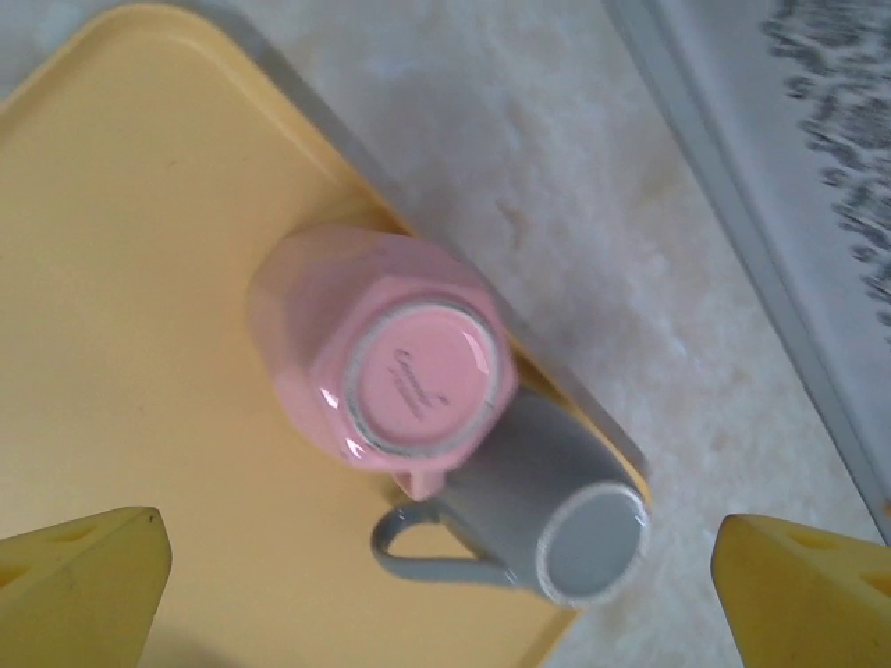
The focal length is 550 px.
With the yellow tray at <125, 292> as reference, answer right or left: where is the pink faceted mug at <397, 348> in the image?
right
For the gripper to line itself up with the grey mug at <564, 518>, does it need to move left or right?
right
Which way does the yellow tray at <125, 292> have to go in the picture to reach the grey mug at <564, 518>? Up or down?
down
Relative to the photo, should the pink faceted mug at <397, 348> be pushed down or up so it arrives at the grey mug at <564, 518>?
down
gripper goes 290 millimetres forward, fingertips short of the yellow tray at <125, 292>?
No.
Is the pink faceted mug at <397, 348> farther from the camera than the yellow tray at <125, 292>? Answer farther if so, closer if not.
closer
